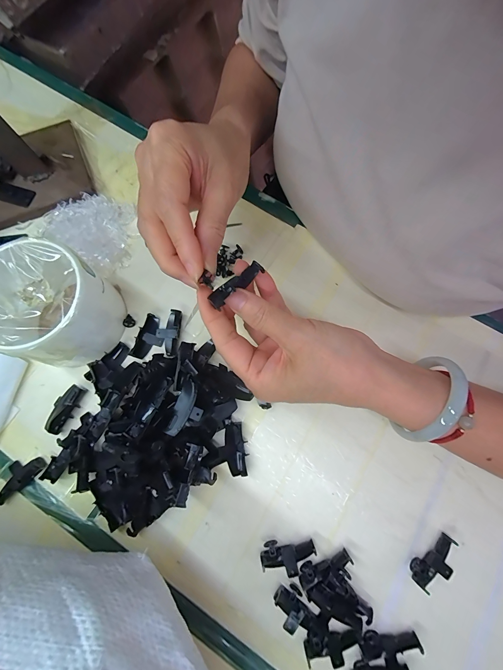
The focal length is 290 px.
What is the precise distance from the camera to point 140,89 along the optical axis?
59.1 centimetres

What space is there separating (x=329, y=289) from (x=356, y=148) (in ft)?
0.382

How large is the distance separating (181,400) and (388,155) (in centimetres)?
21.4

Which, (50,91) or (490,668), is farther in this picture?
(50,91)

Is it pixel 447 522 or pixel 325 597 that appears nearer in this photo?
pixel 325 597

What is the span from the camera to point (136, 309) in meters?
0.274

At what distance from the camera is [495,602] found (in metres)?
0.214

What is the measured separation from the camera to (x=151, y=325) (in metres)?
0.267

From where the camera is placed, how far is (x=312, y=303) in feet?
0.890

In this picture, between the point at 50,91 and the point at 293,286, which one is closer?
the point at 293,286

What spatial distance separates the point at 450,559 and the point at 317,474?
11.3 cm

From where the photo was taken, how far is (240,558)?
22.2cm

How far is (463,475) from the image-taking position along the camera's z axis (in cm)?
23.2

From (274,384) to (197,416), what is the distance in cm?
7.2

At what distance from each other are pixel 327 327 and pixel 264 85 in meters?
0.280

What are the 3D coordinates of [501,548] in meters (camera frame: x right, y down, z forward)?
(0.193, 0.165, 0.222)

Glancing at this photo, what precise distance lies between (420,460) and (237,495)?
0.152 m

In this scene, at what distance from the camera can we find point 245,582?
0.217 meters

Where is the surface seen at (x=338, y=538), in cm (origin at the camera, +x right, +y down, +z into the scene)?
(6.8, 15.8, 22.2)

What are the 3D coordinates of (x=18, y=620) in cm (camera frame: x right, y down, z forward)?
(-10.3, 12.6, 12.6)

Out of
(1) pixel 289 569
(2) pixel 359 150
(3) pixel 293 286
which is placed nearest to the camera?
(2) pixel 359 150

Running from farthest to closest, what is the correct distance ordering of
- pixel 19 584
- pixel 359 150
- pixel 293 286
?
pixel 293 286, pixel 359 150, pixel 19 584

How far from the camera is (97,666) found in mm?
122
